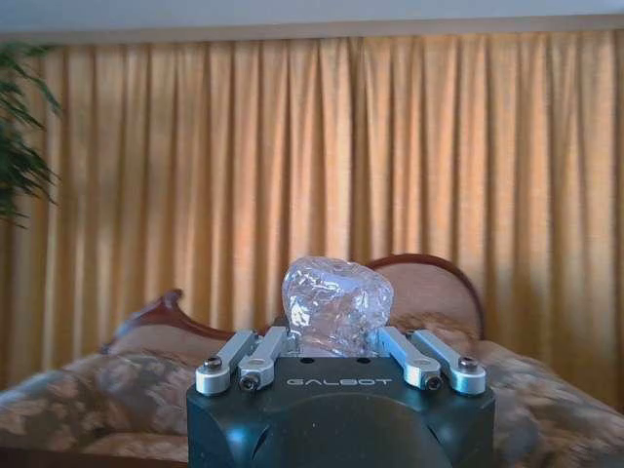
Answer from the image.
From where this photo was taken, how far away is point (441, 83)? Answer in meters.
The distance between the lens and point (441, 83) is 2.24 meters.
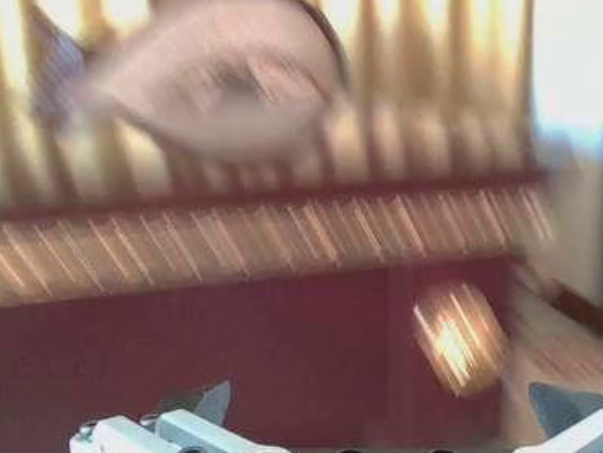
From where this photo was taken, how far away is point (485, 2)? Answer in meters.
The distance between the lens and point (485, 2) is 2.50 meters.
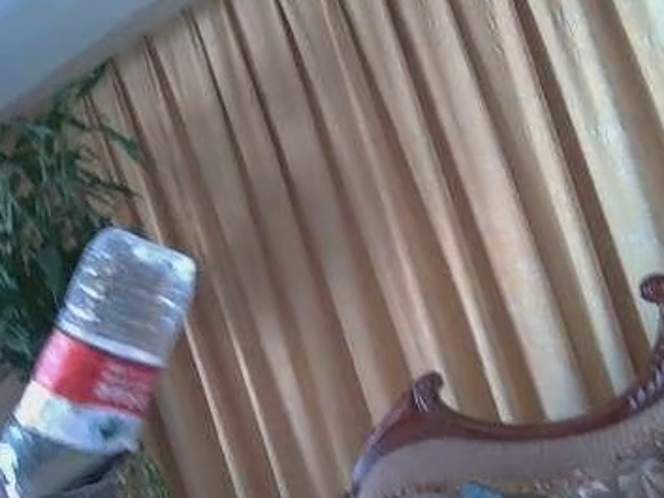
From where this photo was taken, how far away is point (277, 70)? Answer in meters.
The distance between the lens and point (277, 70) is 2.60 meters.
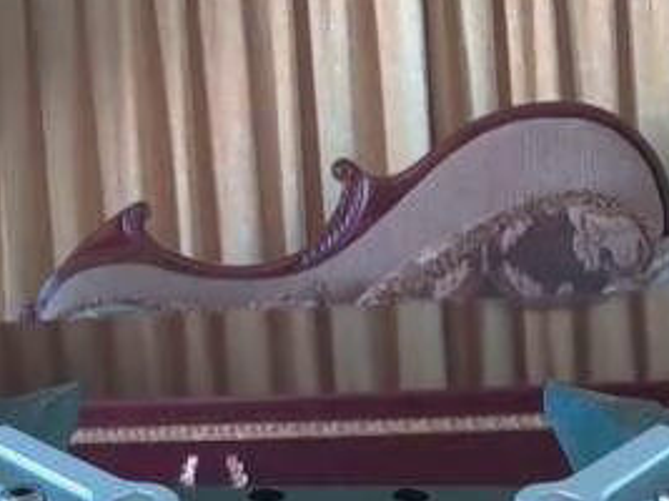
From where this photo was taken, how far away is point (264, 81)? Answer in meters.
The distance between the lens and point (264, 81) is 3.10 meters.
